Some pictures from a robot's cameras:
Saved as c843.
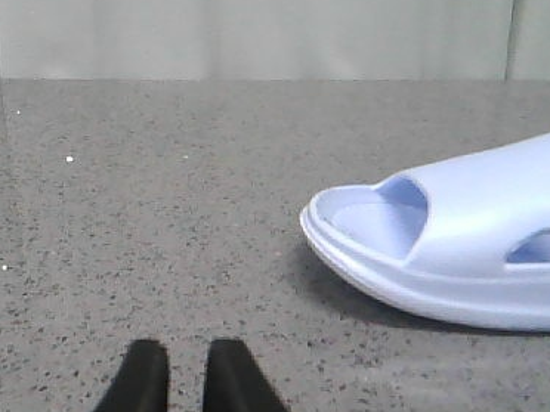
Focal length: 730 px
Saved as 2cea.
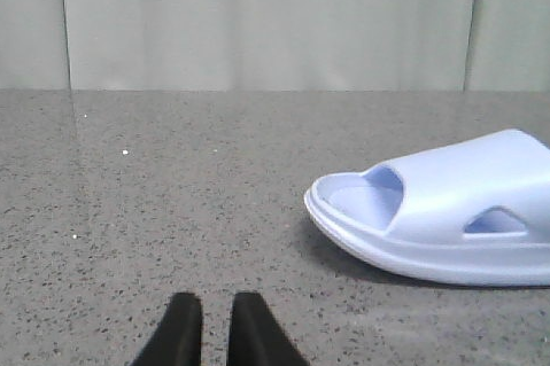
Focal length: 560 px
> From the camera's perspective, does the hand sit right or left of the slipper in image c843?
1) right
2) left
2
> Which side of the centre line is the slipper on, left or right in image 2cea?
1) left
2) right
2
